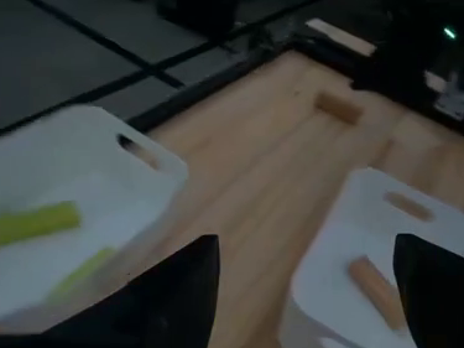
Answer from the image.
1. how far do I still have to push forward to be even with the tan block at <374, 289>
[cm]
25.3 centimeters
2. Alignment to the tan block at <374, 289>, two components please: lateral and vertical. [cm]
9.4 centimeters to the right, 18.5 centimeters down
